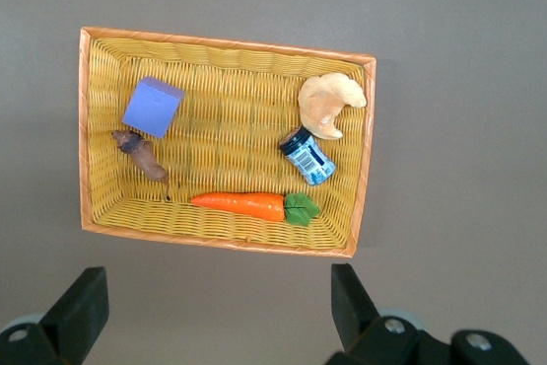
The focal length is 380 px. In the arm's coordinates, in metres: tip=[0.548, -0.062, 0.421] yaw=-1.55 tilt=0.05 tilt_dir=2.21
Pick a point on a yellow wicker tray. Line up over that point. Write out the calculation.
Yellow wicker tray: pixel (224, 51)
Where the gripper would land: (246, 132)
Error right in the image ≈ -0.027 m
Error up in the image ≈ 0.117 m
Image right, in the arm's axes = (cos(yaw), sin(yaw)) = (cos(-1.55), sin(-1.55)) = (0.021, -1.000)
Image up, in the arm's axes = (-sin(yaw), cos(yaw)) = (1.000, 0.021)
Move = error right × image right + error up × image up = -0.027 × (0.021, -1.000) + 0.117 × (1.000, 0.021) = (0.116, 0.029) m
Target = tip + move = (0.548, -0.062) + (0.116, 0.029) = (0.664, -0.033) m
Distance to move = √(0.116² + 0.029²) = 0.120 m
Lined up before moving (within 0.02 m)? 0.120 ≥ 0.02, so no
